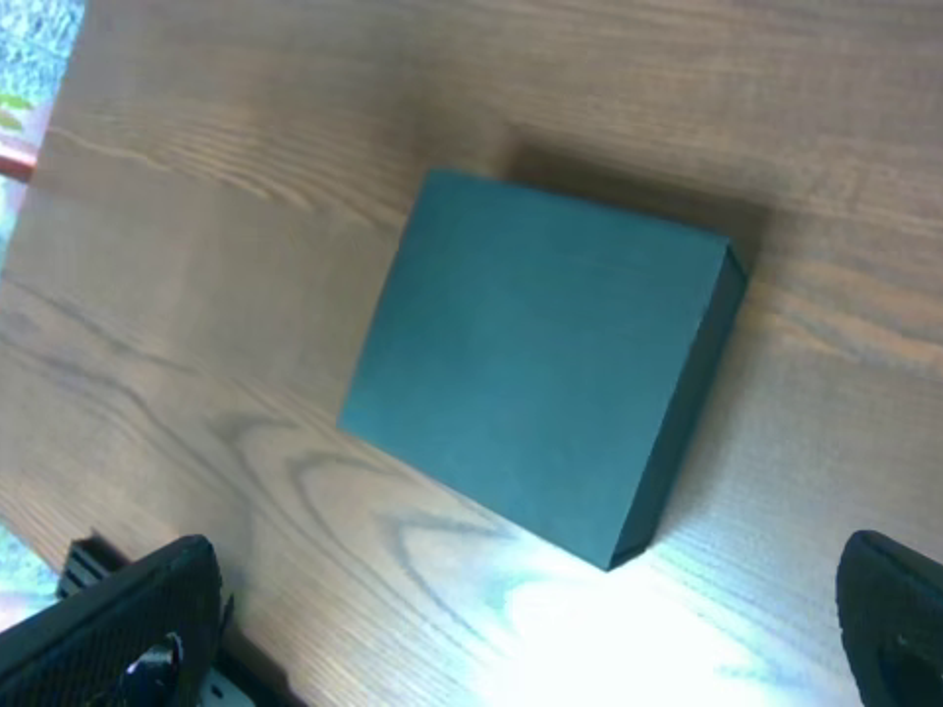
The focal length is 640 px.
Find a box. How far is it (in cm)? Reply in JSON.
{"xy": [539, 356], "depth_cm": 35.9}
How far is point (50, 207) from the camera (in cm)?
78.3
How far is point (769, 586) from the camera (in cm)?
36.5
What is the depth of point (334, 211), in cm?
56.0
